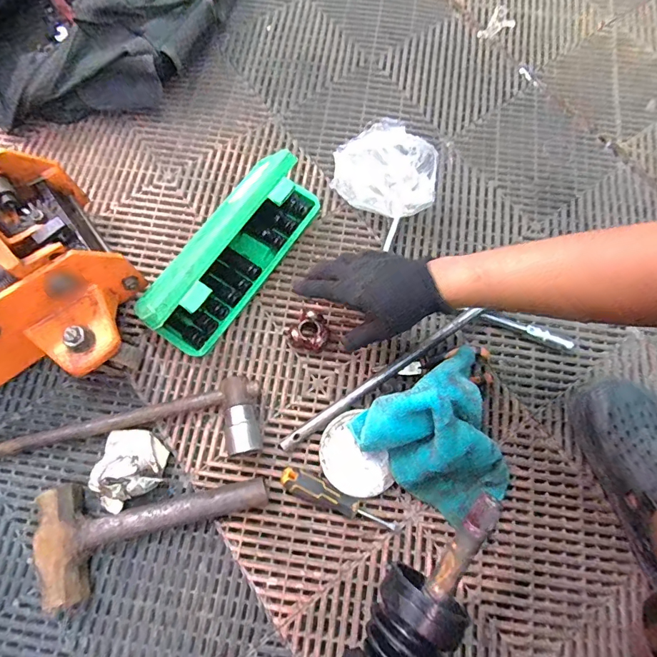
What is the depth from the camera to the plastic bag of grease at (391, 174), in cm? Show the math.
Edges: (334, 168), (437, 168)
True span across the line of sight ≈ 15.2 cm
Span in pixels = 437 - 334 = 103 px
Focal length ≈ 410 px
Depth = focal length · true span / span in pixels = 410 · 15.2 / 103 = 60.5 cm
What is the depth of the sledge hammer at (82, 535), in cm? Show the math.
Edges: (40, 594), (261, 478)
True span across the line of sight ≈ 29.3 cm
Span in pixels = √((261 - 40)² + (594 - 478)²) = 250 px
Depth = focal length · true span / span in pixels = 410 · 29.3 / 250 = 48.1 cm
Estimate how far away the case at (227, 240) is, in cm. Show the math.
Edges: (297, 158), (150, 329)
True span across the line of sight ≈ 30.0 cm
Span in pixels = √((297 - 150)² + (329 - 158)²) = 225 px
Depth = focal length · true span / span in pixels = 410 · 30.0 / 225 = 54.7 cm
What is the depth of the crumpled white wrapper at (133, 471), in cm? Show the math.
Edges: (89, 489), (160, 441)
True span across the line of sight ≈ 10.3 cm
Span in pixels = √((160 - 89)² + (489 - 441)²) = 86 px
Depth = focal length · true span / span in pixels = 410 · 10.3 / 86 = 49.1 cm
